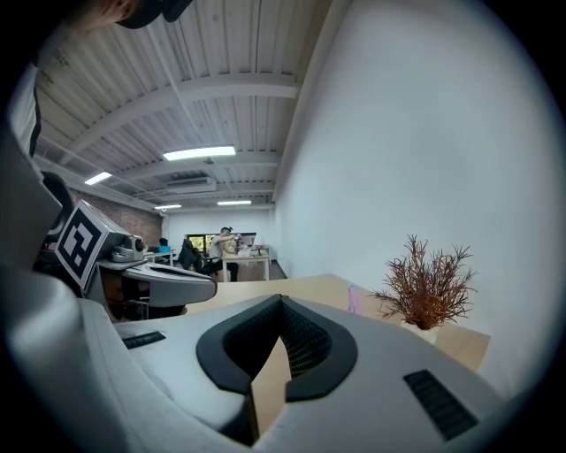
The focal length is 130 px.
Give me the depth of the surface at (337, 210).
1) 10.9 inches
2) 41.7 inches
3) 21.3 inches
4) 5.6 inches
2

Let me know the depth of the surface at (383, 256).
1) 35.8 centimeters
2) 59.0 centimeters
2

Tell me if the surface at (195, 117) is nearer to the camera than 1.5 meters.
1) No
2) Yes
1

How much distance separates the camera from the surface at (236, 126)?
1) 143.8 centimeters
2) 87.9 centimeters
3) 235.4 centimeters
3

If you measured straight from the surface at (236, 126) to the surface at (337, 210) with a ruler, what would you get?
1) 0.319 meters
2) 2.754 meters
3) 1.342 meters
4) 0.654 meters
2

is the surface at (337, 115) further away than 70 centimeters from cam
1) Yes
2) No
1

